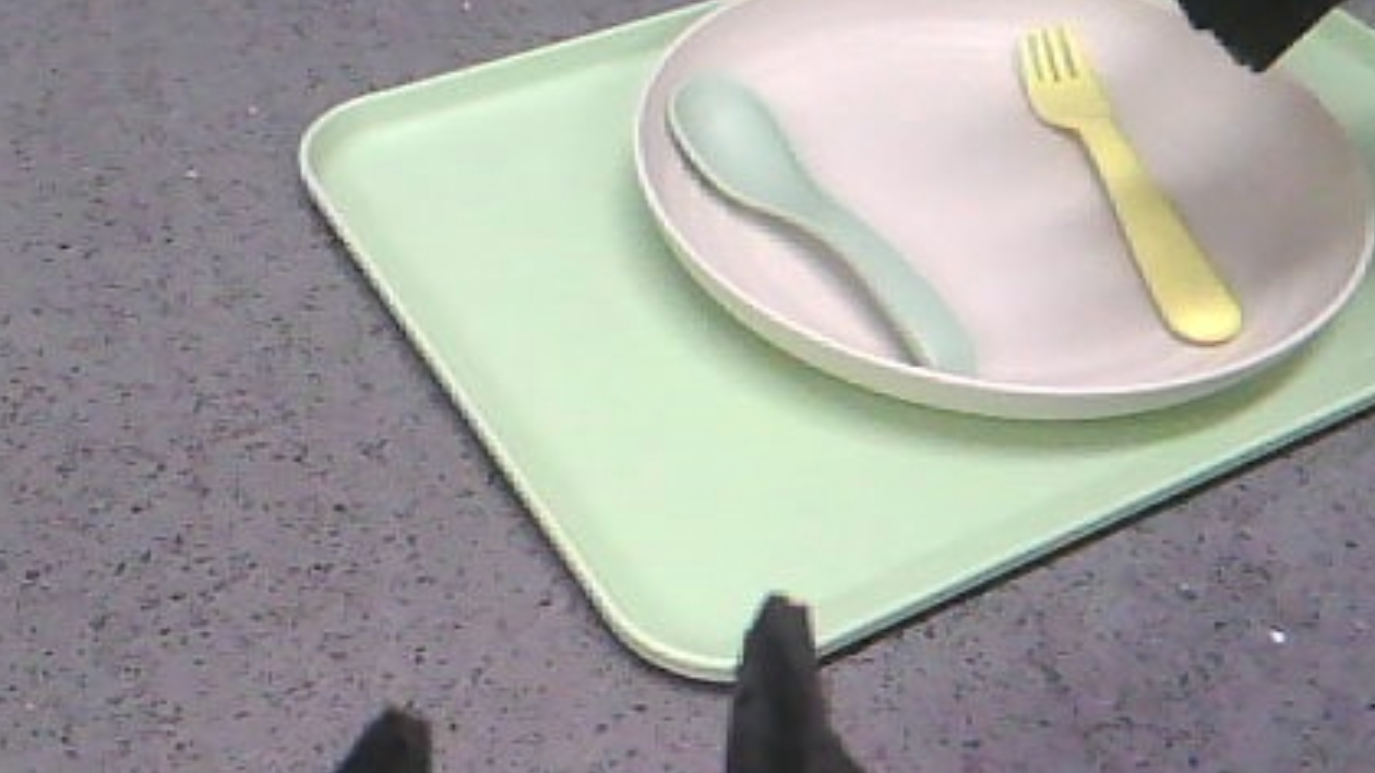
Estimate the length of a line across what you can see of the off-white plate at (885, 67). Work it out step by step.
Actual size ≈ 22.1 cm
Opposite edges: (637, 138), (1369, 243)
Apparent size = sqrt((1369 - 637)^2 + (243 - 138)^2) = 739 px
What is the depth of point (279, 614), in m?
0.40
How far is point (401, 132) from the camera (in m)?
0.55
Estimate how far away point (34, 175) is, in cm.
53.2
